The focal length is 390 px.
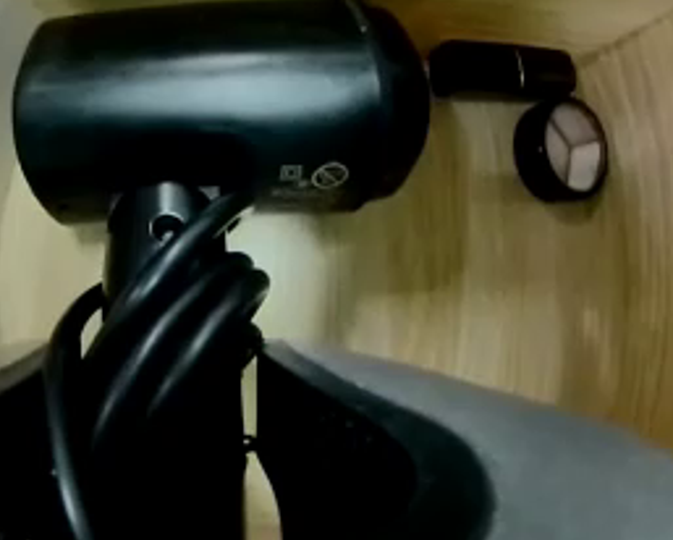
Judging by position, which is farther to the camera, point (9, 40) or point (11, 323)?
point (11, 323)

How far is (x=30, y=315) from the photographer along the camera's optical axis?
0.147 metres

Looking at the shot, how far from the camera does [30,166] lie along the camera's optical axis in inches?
3.22

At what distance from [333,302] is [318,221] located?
0.035 meters

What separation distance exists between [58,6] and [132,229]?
0.086 metres

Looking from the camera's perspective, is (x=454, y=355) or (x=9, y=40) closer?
(x=9, y=40)

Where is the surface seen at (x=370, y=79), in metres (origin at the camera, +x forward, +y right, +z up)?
(0.106, 0.012, 0.051)

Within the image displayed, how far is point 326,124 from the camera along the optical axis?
0.105 meters

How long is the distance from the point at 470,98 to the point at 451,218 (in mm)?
57

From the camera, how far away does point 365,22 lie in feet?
0.344

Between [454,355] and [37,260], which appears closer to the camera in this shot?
[37,260]

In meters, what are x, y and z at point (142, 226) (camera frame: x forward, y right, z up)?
(0.094, -0.049, 0.009)

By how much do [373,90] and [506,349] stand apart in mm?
146

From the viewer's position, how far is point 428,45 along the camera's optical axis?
0.165m

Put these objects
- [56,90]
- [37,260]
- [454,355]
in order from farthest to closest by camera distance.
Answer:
1. [454,355]
2. [37,260]
3. [56,90]

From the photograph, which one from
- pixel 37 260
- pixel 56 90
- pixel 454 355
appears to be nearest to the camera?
pixel 56 90

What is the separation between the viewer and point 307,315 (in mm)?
175

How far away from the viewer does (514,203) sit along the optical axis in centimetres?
19.7

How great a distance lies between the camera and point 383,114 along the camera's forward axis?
0.364ft

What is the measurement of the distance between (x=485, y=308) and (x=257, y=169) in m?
0.137

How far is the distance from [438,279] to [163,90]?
0.144 metres

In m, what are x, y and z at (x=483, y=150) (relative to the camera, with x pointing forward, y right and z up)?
(0.190, 0.071, 0.051)

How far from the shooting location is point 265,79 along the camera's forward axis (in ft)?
0.312
